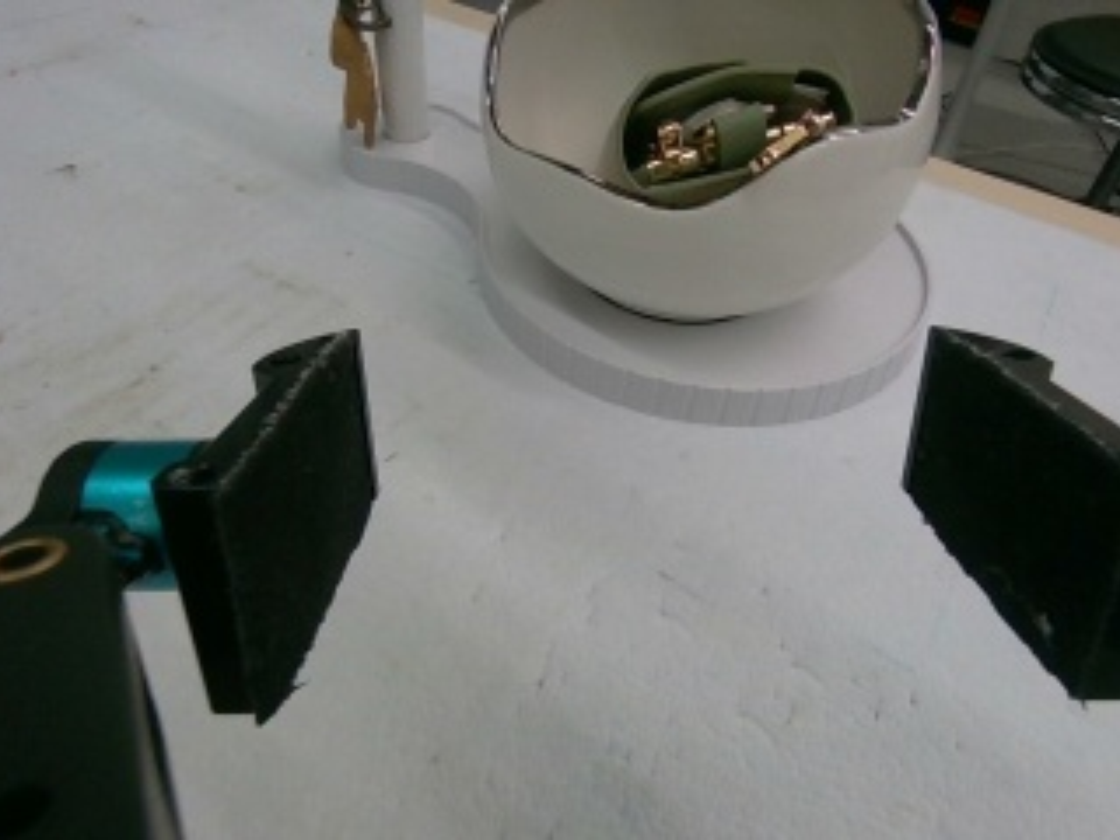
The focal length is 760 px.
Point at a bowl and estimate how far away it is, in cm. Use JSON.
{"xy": [722, 257], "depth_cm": 19.9}
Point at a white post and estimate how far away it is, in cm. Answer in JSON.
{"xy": [404, 40], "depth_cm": 29.9}
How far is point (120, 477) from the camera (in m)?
0.081
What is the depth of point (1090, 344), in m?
0.277
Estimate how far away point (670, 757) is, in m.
0.159
